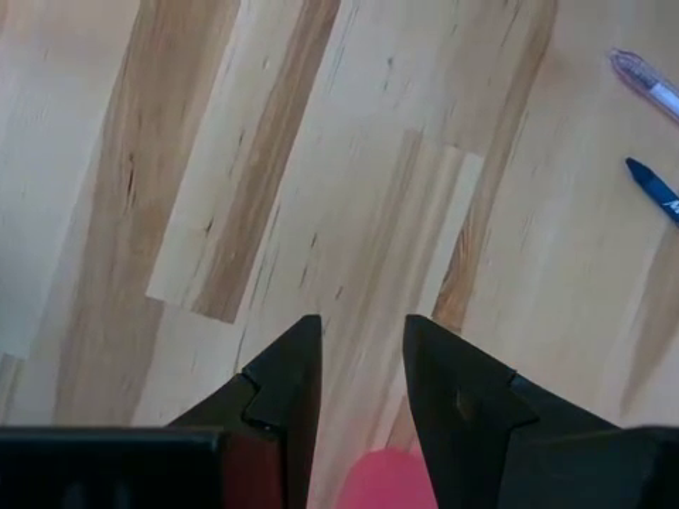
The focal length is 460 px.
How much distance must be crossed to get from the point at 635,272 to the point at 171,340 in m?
0.224

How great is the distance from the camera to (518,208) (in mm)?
219

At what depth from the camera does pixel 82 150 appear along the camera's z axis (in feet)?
0.685

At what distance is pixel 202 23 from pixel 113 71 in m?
0.047

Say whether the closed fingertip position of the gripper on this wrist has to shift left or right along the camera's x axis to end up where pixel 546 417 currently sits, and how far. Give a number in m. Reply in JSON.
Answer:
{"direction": "right", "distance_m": 0.020}

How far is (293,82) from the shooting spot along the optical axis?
8.38 inches

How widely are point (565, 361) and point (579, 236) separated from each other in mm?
60

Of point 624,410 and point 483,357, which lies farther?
point 624,410

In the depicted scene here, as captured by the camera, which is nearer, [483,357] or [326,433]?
[483,357]

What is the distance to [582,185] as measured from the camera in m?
0.221

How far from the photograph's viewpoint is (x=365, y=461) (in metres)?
0.219

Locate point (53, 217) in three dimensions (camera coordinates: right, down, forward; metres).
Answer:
(-0.133, -0.017, 0.209)

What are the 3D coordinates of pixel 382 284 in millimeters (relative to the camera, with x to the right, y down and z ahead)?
(20, 14, 217)

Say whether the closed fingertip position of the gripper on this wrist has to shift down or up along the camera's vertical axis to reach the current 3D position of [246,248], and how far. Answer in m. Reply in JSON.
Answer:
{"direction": "up", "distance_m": 0.023}

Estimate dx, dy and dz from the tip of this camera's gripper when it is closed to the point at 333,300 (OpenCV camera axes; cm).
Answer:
(-1.1, 0.2, 10.7)

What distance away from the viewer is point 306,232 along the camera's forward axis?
0.705ft

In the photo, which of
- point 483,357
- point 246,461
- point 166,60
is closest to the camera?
point 246,461

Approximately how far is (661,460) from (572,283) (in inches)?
8.00

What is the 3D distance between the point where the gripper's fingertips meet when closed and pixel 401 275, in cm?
11.1

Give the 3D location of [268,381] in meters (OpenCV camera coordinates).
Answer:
(-0.011, 0.020, 0.071)

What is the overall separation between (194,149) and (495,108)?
0.143m

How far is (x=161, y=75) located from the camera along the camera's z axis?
210 mm

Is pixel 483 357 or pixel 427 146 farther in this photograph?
pixel 427 146

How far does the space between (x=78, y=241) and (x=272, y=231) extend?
0.091 m

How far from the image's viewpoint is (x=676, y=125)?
8.73 inches

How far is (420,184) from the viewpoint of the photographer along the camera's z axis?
8.54 inches

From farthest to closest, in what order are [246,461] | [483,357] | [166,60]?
1. [166,60]
2. [483,357]
3. [246,461]
